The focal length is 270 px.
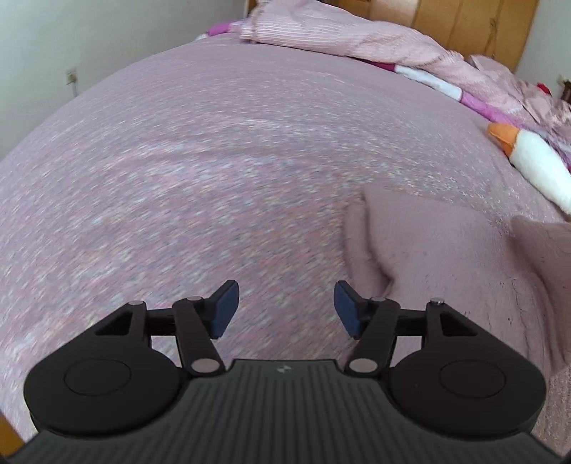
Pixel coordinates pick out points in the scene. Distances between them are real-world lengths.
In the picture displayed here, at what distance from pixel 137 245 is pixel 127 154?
0.142 meters

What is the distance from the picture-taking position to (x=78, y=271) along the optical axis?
17.6 centimetres

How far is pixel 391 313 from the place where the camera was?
0.086 metres

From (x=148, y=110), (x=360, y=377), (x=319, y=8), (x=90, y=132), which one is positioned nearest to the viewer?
(x=360, y=377)

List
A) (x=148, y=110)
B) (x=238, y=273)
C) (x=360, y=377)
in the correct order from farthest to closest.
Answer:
(x=148, y=110), (x=238, y=273), (x=360, y=377)

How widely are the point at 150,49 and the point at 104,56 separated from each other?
42.9cm

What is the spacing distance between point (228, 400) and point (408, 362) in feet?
0.149

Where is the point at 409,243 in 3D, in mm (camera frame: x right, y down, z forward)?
(123, 19, 251)

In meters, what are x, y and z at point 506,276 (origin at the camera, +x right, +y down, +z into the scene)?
(0.274, 0.066, 0.247)

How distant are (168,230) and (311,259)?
128mm

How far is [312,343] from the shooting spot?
0.589 ft

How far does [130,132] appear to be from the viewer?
0.306m

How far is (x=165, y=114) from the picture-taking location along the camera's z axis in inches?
13.57

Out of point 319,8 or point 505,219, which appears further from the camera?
point 319,8

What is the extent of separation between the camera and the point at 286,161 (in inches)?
11.62

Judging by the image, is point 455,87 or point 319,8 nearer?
point 455,87

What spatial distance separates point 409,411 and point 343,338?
14.9 cm

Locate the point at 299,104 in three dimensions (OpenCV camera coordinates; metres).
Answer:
(0.022, -0.202, 0.418)

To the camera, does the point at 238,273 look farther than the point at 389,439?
Yes

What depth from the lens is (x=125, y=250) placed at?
20.0 centimetres

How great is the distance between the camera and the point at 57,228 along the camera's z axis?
0.195 metres

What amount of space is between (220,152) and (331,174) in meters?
0.130

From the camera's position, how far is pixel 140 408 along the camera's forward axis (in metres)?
0.042
